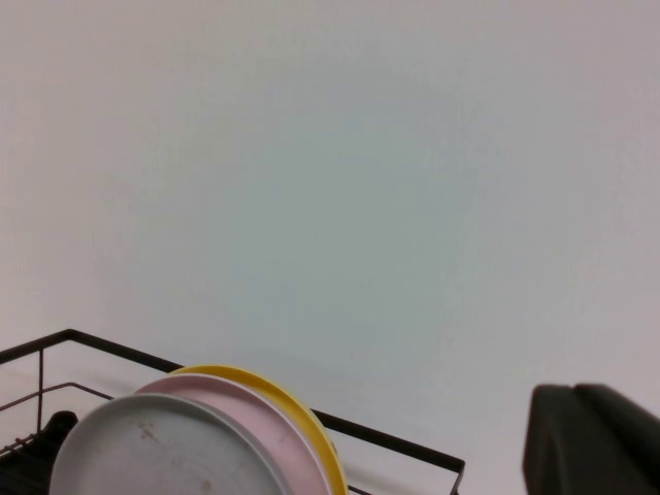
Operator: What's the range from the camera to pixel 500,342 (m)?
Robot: About 0.539 m
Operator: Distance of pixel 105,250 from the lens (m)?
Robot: About 0.670 m
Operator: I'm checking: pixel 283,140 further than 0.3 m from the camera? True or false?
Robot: True
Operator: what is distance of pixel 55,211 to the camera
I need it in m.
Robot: About 0.680 m
